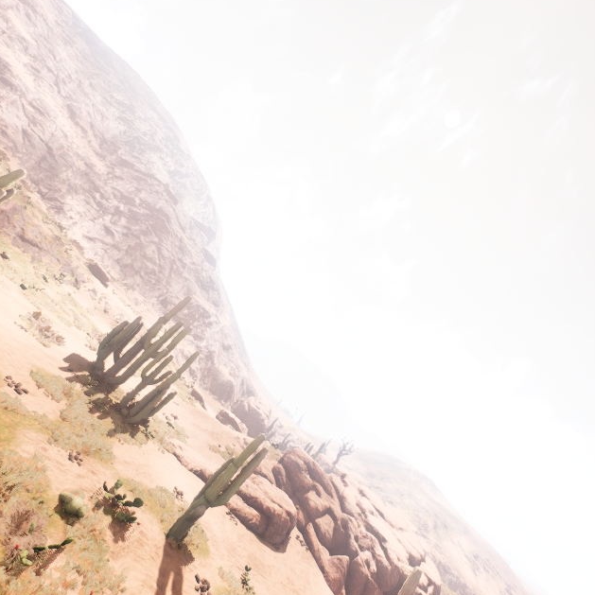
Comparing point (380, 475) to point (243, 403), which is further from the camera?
point (380, 475)

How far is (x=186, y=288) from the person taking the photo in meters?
49.8

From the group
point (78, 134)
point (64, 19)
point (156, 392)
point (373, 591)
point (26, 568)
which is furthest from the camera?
point (64, 19)

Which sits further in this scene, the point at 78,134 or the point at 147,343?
the point at 78,134

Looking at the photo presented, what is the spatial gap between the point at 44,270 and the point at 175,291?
25689 mm

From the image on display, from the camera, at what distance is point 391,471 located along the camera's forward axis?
2938 inches

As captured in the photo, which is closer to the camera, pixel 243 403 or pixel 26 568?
pixel 26 568

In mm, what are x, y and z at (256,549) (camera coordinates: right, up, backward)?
(-1642, -10050, -12149)

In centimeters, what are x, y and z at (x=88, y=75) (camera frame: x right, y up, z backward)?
(-4195, 4454, -6055)

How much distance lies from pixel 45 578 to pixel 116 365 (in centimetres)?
1150

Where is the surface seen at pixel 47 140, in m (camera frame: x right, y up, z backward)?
(-32.28, 20.27, -39.07)

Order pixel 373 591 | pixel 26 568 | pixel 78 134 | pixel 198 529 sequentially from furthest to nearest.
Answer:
pixel 78 134 > pixel 373 591 > pixel 198 529 > pixel 26 568

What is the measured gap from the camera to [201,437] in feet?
64.2

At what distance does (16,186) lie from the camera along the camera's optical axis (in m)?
23.6

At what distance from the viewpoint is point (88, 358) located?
15.5 metres

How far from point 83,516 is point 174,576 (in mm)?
2767

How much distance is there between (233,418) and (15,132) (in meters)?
40.8

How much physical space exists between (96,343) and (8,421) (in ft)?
42.3

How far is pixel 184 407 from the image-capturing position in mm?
22600

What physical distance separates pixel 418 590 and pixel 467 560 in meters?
55.4

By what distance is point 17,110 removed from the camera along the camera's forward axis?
3650 cm

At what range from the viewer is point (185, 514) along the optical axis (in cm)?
859

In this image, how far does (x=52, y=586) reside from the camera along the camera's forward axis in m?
4.69
